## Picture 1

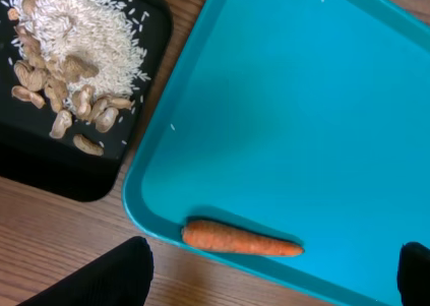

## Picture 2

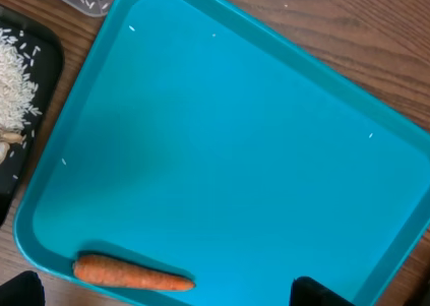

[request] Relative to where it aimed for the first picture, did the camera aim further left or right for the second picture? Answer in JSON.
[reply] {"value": "right"}
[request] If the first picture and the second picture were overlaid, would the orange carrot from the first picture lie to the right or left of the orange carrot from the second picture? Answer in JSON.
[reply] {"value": "right"}
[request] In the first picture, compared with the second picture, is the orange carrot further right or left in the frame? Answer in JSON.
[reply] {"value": "right"}
